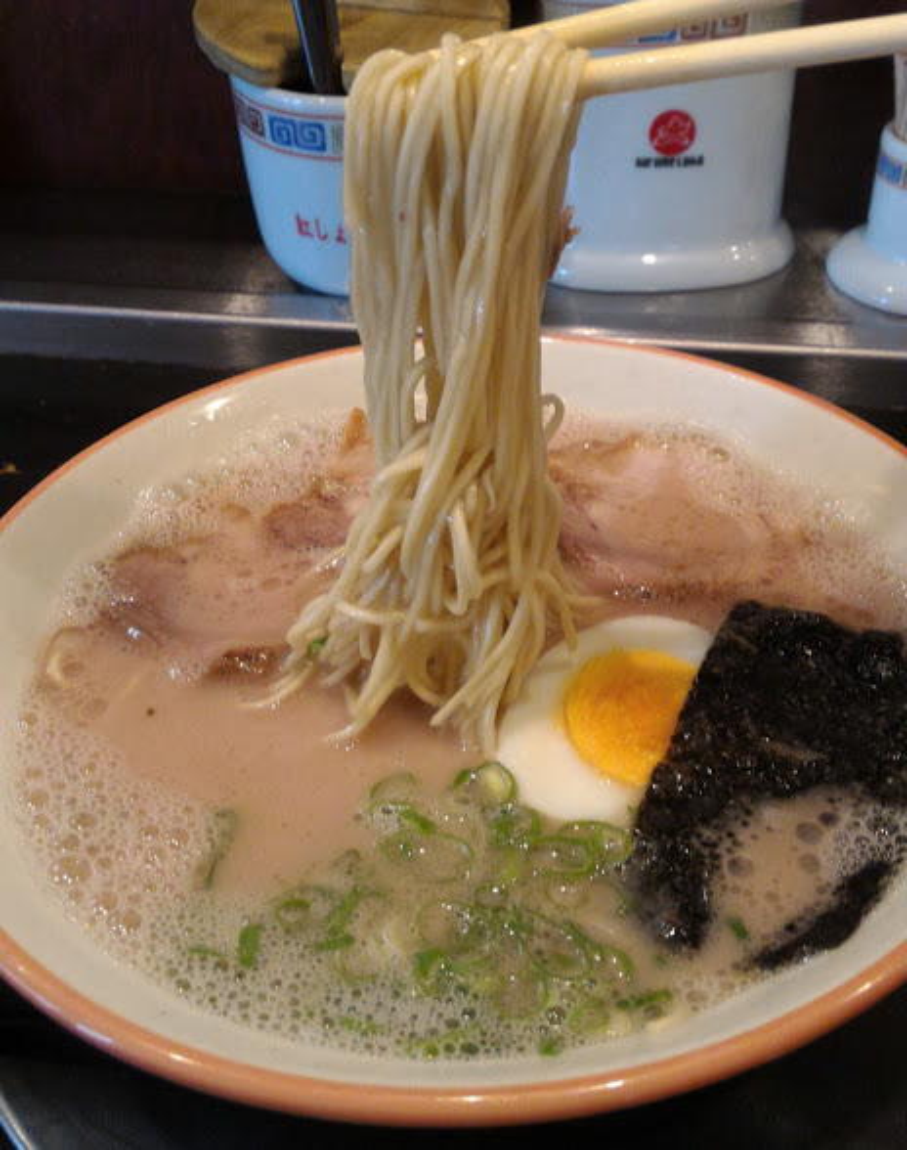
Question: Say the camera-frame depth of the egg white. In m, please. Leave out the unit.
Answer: 0.362

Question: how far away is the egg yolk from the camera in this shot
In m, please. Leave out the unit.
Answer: 0.366

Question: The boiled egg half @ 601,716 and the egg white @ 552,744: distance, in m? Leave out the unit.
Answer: 0.013

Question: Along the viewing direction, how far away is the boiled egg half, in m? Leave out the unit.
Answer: 0.364

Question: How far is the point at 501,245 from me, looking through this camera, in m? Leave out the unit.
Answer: 0.318

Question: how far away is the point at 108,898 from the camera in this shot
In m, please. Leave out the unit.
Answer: 0.331

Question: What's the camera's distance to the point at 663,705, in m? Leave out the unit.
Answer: 0.368

